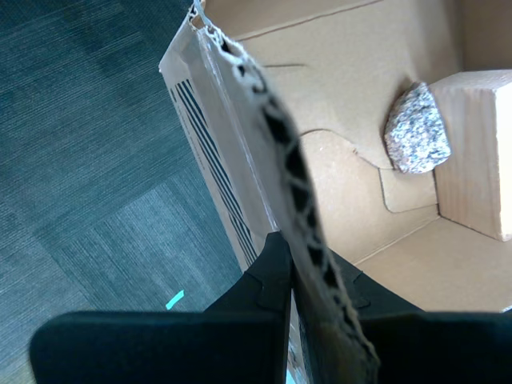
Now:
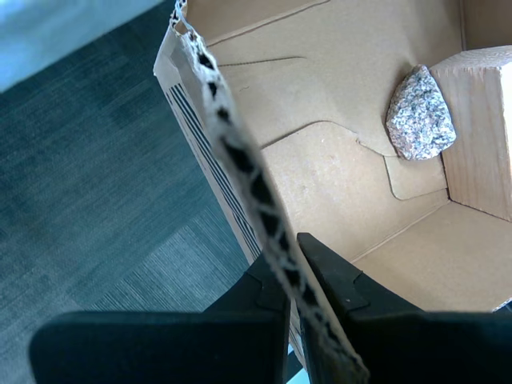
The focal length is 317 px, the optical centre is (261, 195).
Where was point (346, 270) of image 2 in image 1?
on the gripper
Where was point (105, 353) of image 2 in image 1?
on the gripper
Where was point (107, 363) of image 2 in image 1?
on the gripper
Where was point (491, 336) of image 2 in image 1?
on the gripper
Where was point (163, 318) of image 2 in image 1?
on the gripper
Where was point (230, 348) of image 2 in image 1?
on the gripper
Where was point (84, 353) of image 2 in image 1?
on the gripper
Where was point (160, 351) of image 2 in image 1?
on the gripper
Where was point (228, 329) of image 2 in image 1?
on the gripper
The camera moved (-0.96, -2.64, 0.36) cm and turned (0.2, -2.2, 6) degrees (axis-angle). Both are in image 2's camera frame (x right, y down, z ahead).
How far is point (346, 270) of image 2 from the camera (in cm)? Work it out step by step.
Match in image 1: it moves with the camera, so can't triangulate
Depth ≈ 7.6 cm
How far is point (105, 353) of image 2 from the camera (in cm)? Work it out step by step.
Match in image 1: it moves with the camera, so can't triangulate
Depth ≈ 3.5 cm
